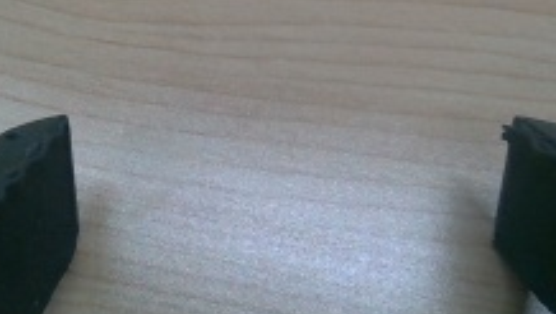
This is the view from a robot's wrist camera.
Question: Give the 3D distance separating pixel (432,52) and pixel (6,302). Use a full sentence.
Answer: From pixel (432,52) to pixel (6,302) it is 0.10 m.

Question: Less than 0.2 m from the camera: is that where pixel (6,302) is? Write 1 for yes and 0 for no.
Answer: 1

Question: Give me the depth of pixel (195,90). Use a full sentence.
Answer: Pixel (195,90) has a depth from the camera of 0.12 m.

